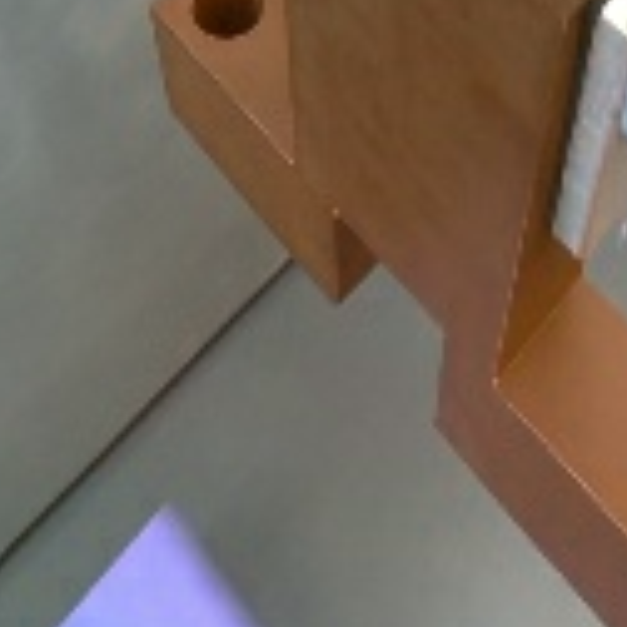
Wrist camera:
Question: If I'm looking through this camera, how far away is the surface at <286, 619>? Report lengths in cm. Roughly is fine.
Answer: 40

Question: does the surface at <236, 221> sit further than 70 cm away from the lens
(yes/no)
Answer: no

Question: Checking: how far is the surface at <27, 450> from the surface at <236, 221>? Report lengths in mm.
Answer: 144

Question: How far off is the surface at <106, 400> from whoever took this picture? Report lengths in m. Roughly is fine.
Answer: 0.44

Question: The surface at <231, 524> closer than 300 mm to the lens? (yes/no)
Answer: no

